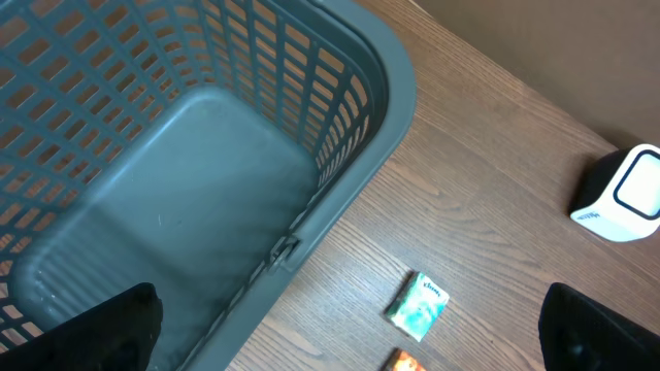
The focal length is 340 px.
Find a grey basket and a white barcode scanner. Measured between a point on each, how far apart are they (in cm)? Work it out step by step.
Grey basket: at (207, 114), depth ≈ 48.7 cm
White barcode scanner: at (615, 210), depth ≈ 46.6 cm
Offset across the image ≈ 59.6 cm
Depth offset = 48.7 - 46.6 = 2.1 cm
Total distance = √(offset across the image² + depth offset²) = √(59.6² + 2.1²) = 59.6 cm
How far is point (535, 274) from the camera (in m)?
0.50
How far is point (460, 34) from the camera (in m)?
0.60
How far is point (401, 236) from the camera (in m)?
0.49
